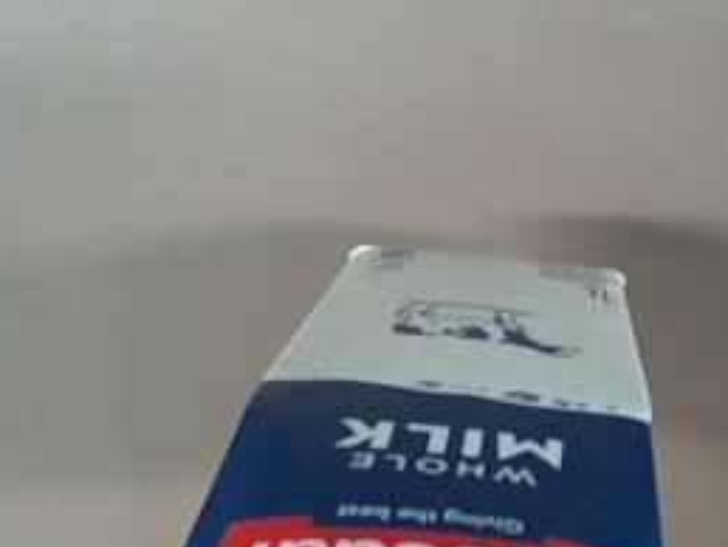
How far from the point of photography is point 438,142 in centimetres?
39.3

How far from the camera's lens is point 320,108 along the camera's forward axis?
15.69 inches

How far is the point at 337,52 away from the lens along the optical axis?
39.2cm

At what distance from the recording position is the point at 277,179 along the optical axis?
408 millimetres

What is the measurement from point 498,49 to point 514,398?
21.9 centimetres

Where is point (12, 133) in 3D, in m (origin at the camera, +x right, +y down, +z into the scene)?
(-0.128, -0.050, 0.423)

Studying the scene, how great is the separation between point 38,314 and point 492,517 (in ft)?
1.074

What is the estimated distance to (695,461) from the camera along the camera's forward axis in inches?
15.95

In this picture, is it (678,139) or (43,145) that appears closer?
(678,139)

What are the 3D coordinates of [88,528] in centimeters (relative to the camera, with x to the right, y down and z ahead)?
(-11.4, 10.8, 46.4)

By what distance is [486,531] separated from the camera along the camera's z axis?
143mm

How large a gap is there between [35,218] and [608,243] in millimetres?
215

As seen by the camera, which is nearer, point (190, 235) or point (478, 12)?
point (478, 12)

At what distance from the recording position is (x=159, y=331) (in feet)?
1.423

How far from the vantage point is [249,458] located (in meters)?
0.166

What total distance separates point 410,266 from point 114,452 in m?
0.227

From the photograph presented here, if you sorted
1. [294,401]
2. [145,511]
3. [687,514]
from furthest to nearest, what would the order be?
[145,511]
[687,514]
[294,401]

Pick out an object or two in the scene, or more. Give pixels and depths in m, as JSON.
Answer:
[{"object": "milk", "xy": [430, 528], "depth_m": 0.144}]
